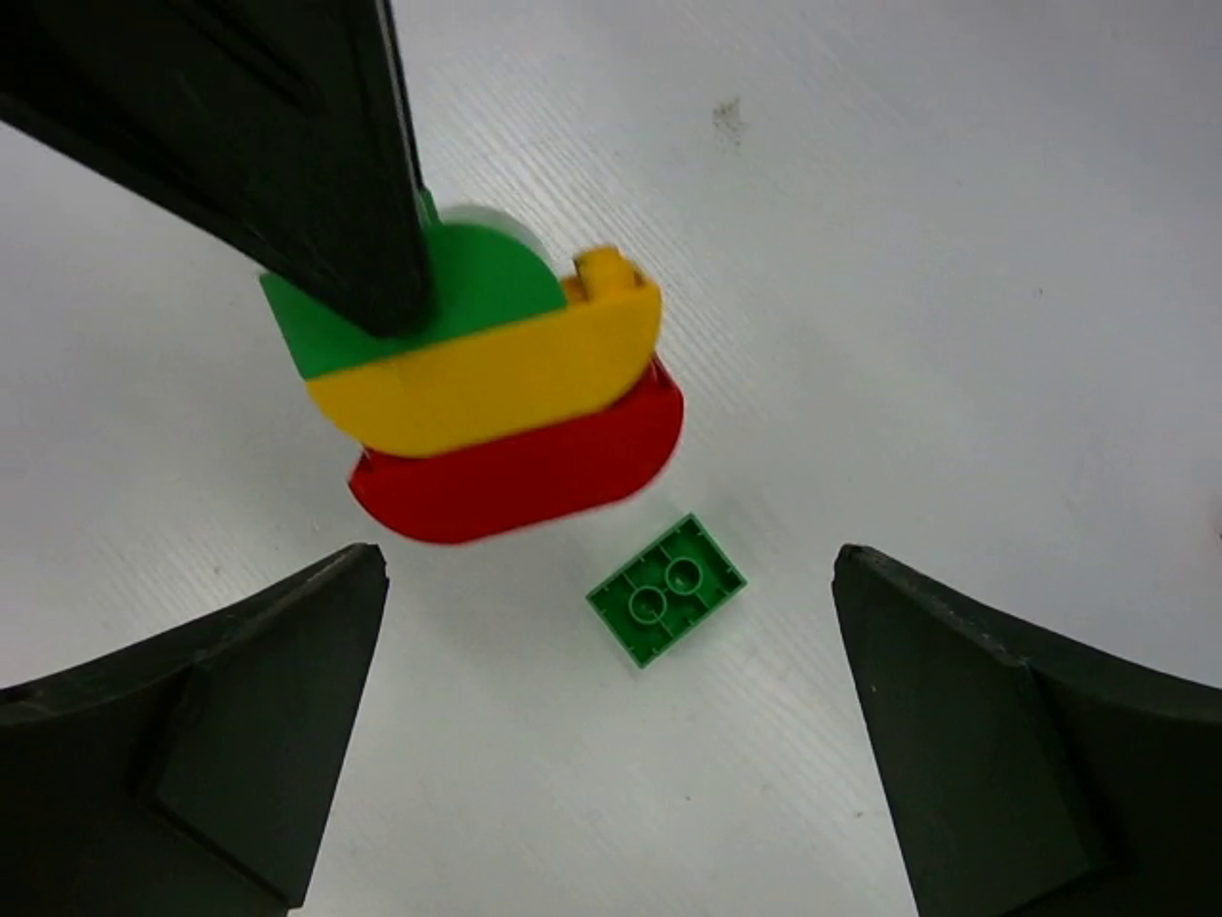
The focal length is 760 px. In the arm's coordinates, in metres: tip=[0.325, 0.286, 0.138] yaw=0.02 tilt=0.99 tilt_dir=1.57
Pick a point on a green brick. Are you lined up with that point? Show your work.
Green brick: at (680, 577)
Going straight down, the gripper lands at: (599, 559)
Error right in the image ≈ 0.029 m
Error up in the image ≈ -0.007 m
Image right, in the arm's axes = (cos(yaw), sin(yaw)) = (cos(0.02), sin(0.02)) = (1.000, 0.020)
Image up, in the arm's axes = (-sin(yaw), cos(yaw)) = (-0.020, 1.000)
Move = error right * image right + error up * image up = 0.029 * (1.000, 0.020) + (-0.007) * (-0.020, 1.000) = (0.029, -0.006) m
Target = tip + move = (0.325, 0.286) + (0.029, -0.006) = (0.354, 0.280) m
Distance to move = sqrt(0.029^2 + (-0.006)^2) = 0.030 m
Lined up (within 0.02 m)? 0.030 >= 0.02, so no
